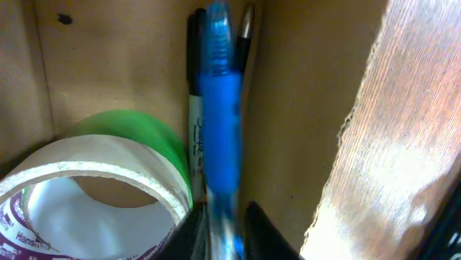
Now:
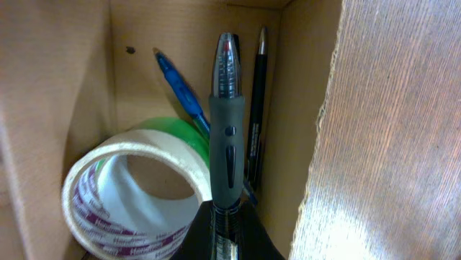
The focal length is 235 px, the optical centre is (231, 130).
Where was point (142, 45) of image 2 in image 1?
[83, 13]
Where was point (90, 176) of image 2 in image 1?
[13, 203]
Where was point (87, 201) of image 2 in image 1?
[12, 237]
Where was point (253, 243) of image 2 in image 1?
on the gripper
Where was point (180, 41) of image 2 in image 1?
[138, 11]
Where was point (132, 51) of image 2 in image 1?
[68, 21]
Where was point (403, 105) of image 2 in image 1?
[383, 96]
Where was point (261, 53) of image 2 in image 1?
[244, 37]
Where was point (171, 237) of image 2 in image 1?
[138, 259]
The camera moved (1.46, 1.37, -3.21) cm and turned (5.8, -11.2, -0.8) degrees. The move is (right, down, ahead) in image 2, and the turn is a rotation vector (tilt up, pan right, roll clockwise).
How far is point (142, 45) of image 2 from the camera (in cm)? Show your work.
In image 1: (83, 13)
Lens distortion: small
Without the rotation = (83, 13) rotated by (-5.8, 11.2, 0.8) degrees = (146, 49)
Parallax in x = 146 − 142 = 4 px, too small to triangulate
Depth by eye ≈ 18.2 cm
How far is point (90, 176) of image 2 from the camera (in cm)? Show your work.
In image 1: (13, 203)
Lens distortion: small
Without the rotation = (13, 203) rotated by (-5.8, 11.2, 0.8) degrees = (80, 215)
Parallax in y = 215 − 176 = 39 px
Pixels from centre = 215 − 130 = 85 px
Depth = (focal length × move down − pixels from centre × move ahead) ÷ parallax = (235 × 1.37 − 85 × (-3.21)) ÷ 39 = (321.95 − (-272.85)) ÷ 39 = 594.8 ÷ 39 = 15.3 cm
